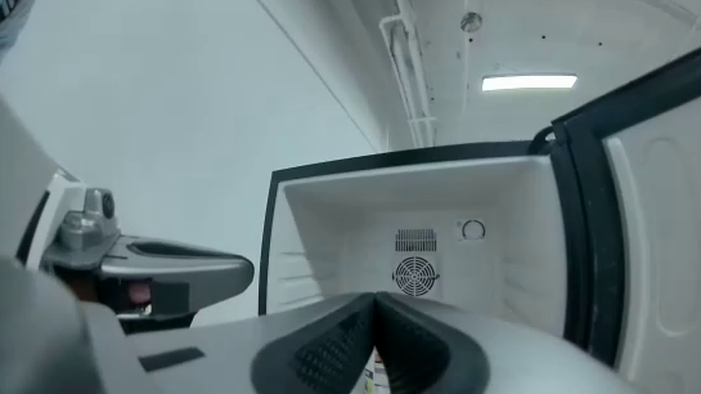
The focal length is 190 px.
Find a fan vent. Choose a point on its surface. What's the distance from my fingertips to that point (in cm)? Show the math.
Where the fingertips would meet: pixel (358, 286), depth ≈ 10.7 cm
Fan vent: pixel (414, 274), depth ≈ 38.7 cm
Ahead = object depth - fingertip depth = 38.7 - 10.7 = 28.0 cm
Right of the fingertips ≈ 10.1 cm
Down from the fingertips ≈ 11.4 cm
Straight-line distance = √(ahead² + right² + down²) = √(28.0² + 10.1² + 11.4²) = 31.9 cm
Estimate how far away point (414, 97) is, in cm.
248.9
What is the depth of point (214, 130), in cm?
57.0
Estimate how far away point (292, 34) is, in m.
0.935
